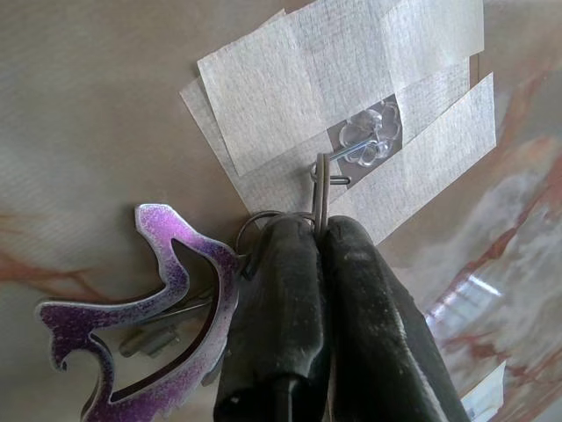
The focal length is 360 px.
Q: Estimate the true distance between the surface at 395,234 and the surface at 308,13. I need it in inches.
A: Roughly 3.7 in
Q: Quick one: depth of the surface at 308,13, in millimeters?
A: Roughly 92 mm
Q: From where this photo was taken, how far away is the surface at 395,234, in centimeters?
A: Roughly 14.8 cm
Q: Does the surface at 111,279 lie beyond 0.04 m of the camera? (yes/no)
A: Yes
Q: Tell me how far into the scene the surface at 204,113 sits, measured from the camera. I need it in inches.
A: Roughly 3.6 in
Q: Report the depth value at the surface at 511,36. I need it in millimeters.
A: Roughly 126 mm
